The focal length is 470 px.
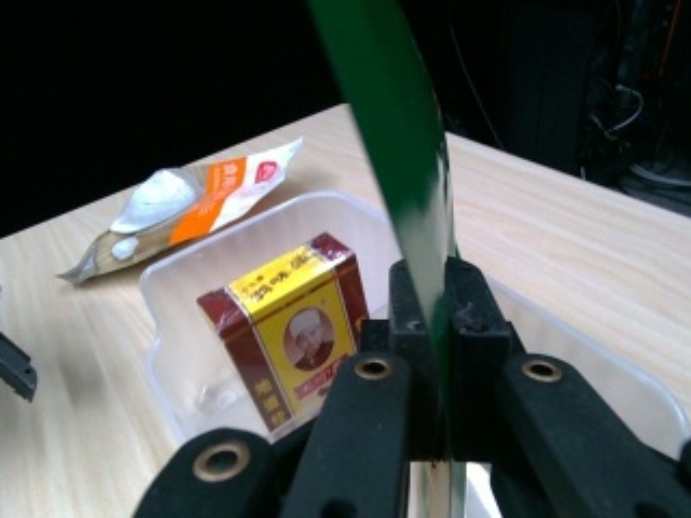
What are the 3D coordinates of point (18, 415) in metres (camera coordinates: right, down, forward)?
(-0.211, 0.102, 0.321)

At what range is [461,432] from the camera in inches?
2.97

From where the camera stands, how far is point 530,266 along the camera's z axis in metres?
0.346

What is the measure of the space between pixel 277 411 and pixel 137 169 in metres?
0.640

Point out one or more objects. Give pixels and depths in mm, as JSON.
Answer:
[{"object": "red-and-yellow box", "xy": [286, 324], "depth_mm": 176}]

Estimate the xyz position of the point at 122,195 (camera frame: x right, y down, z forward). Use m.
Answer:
(-0.251, -0.072, 0.551)

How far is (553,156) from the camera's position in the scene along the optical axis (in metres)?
1.361

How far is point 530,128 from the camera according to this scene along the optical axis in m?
1.372

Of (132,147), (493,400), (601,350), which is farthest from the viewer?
(132,147)

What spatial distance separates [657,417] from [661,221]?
10.51 inches

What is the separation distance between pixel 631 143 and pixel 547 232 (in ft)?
4.673

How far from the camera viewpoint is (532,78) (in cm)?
128.7

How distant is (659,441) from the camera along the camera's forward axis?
0.156 metres

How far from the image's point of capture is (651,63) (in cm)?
139.3

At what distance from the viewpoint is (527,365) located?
0.223ft

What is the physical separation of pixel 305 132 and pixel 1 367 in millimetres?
430

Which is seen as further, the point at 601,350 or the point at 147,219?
the point at 147,219

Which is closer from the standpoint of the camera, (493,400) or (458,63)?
(493,400)
